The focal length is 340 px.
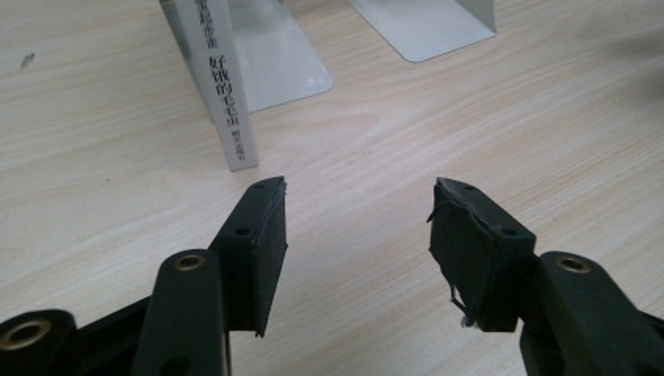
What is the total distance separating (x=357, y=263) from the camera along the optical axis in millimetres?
167

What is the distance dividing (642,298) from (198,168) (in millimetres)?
238

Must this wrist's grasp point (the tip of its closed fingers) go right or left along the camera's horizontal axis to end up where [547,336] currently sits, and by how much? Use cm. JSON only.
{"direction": "right", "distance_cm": 3.2}

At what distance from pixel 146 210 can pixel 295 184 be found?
0.078 m

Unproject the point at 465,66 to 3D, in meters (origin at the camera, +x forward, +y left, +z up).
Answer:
(0.249, -0.098, 0.089)

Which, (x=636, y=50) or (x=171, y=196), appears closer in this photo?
(x=171, y=196)

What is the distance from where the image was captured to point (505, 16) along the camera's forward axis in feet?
0.940

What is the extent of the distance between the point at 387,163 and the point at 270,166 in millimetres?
68

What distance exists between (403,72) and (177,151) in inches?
6.26

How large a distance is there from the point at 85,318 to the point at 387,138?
6.98 inches

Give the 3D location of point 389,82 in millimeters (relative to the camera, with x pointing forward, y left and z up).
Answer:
(235, -40, 73)

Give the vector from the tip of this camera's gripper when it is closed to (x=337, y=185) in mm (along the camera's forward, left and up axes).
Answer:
(76, 7, 9)

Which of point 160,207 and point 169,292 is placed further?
point 160,207

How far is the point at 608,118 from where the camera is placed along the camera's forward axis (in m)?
0.229

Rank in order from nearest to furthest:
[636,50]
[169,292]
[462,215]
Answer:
[169,292] < [462,215] < [636,50]

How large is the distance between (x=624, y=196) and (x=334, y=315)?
0.182m

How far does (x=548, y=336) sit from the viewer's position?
2.56 inches

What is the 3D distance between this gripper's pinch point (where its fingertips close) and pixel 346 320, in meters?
0.065

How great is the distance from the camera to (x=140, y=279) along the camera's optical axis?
157 mm

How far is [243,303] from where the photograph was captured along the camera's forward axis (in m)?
0.076

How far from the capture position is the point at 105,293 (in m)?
0.153

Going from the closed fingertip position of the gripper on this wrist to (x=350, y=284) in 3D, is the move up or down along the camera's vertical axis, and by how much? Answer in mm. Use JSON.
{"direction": "down", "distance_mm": 38}

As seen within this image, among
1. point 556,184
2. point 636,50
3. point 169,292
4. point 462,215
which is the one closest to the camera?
point 169,292

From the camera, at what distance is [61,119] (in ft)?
0.666

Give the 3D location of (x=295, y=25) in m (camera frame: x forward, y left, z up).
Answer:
(0.261, 0.028, 0.125)

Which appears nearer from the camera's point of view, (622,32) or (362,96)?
(362,96)

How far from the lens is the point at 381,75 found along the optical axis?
23.8cm
